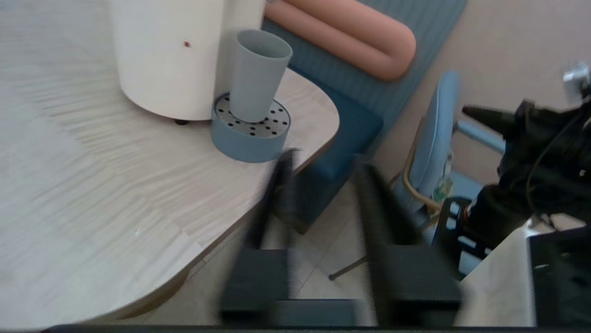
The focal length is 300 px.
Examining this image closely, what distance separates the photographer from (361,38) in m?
1.161

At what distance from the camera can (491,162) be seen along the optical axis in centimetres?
119.5

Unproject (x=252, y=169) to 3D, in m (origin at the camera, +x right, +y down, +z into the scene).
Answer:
(-0.065, -0.001, 0.463)

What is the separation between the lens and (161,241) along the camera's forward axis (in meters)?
0.350

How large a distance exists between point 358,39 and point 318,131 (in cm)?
75.3

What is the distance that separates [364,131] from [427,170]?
19.17 inches

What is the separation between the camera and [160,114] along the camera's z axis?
46.9 centimetres

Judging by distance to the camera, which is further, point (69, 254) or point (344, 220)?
point (344, 220)

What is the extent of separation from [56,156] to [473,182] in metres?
1.330

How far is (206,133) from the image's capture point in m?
0.499

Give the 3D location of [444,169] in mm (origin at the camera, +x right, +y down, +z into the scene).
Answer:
(403, -1, 811)

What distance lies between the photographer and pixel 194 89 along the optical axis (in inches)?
17.52

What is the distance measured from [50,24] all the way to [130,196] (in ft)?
1.650

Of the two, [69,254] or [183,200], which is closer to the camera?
[69,254]

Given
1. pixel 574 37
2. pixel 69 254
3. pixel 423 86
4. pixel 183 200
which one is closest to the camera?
pixel 69 254

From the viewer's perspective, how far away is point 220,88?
0.467 m

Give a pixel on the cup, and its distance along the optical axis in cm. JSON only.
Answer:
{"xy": [256, 77], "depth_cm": 40.4}

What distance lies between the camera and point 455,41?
110.8 centimetres
